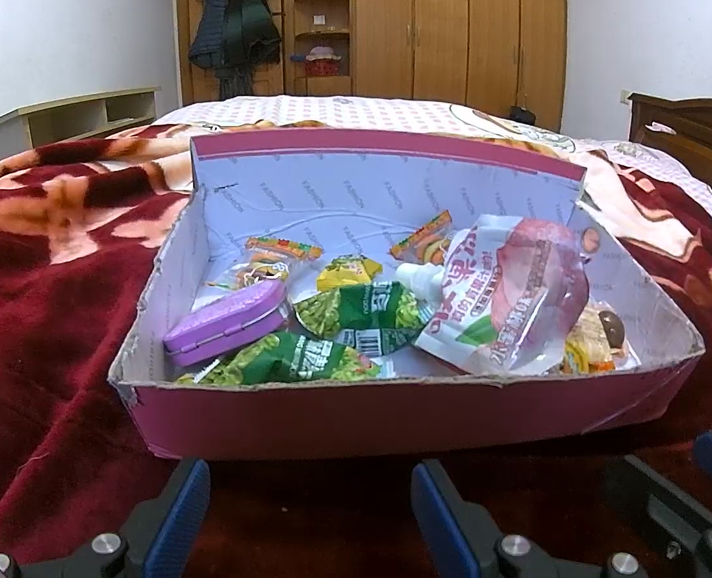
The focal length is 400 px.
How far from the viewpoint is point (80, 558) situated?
0.164 ft

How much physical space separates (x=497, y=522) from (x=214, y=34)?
11.387 feet

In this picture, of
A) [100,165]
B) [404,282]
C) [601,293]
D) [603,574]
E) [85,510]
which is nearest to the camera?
[603,574]

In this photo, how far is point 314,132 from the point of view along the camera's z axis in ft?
0.755

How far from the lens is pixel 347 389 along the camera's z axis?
118 mm

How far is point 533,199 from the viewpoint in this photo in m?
0.271

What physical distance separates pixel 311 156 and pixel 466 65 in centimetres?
285.6

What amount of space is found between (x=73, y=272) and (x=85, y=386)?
0.114 m

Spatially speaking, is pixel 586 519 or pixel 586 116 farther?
pixel 586 116

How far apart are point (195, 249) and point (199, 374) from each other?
10.9cm

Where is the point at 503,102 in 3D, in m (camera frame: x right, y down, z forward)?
(1.112, -1.425, 2.602)

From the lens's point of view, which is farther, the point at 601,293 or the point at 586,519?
the point at 601,293

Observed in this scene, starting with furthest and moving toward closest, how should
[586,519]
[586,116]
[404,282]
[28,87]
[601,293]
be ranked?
[586,116] > [28,87] > [601,293] > [404,282] > [586,519]

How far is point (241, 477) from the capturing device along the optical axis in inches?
5.51

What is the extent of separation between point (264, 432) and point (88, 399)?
0.090 m

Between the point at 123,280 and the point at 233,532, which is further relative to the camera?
the point at 123,280

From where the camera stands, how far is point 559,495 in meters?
0.143

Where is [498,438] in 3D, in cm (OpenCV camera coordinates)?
(6.1, 5.9, 14.9)

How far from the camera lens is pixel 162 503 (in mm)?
75

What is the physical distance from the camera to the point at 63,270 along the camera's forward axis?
224 millimetres

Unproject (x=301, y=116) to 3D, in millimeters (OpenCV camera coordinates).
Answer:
(-115, -407, 862)

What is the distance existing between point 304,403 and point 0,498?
0.473 ft

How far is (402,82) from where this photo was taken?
2.556 metres
